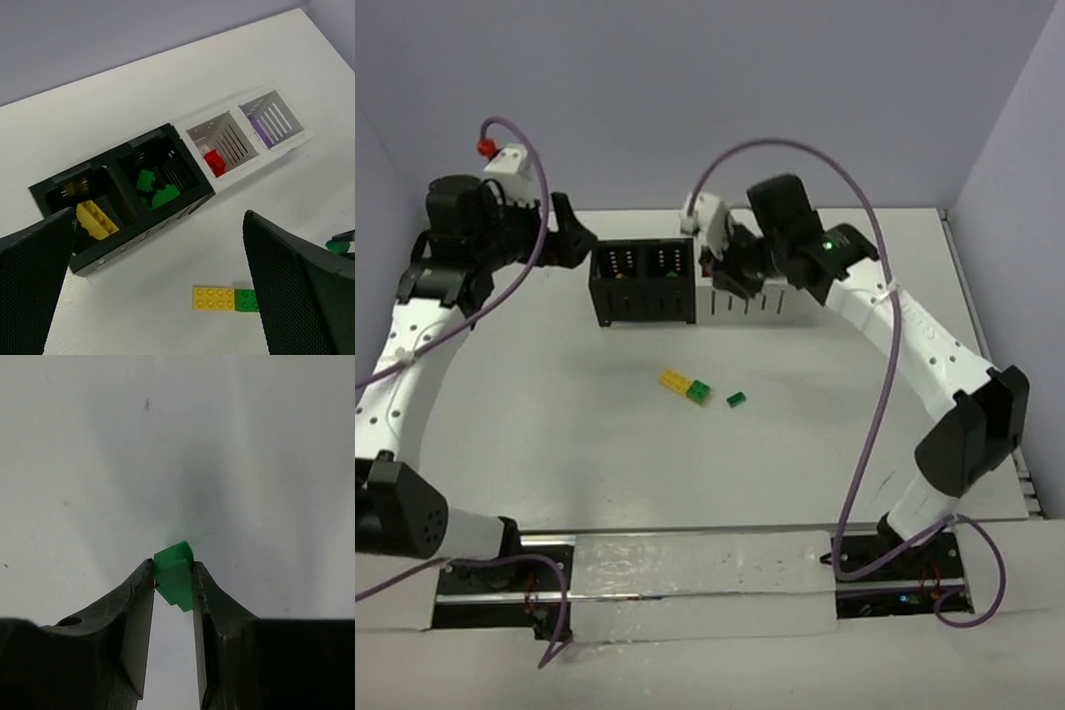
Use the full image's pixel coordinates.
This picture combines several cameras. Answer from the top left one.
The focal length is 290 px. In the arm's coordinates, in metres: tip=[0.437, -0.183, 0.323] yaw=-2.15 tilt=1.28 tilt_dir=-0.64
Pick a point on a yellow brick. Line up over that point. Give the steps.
Yellow brick: pixel (97, 217)
Spot straight below the gripper: (126, 268)
Error right in the image ≈ -0.046 m
Error up in the image ≈ 0.063 m
Image right, in the arm's axes = (cos(yaw), sin(yaw)) = (cos(-2.15), sin(-2.15)) = (-0.547, -0.837)
Image up, in the arm's axes = (-sin(yaw), cos(yaw)) = (0.837, -0.547)
Move = error right × image right + error up × image up = -0.046 × (-0.547, -0.837) + 0.063 × (0.837, -0.547) = (0.078, 0.004) m
New position = tip + move = (0.437, -0.183) + (0.078, 0.004) = (0.515, -0.179) m
Distance to move = √(0.078² + 0.004²) = 0.078 m
Lined up to begin with (within 0.02 m)? 0.078 ≥ 0.02, so no
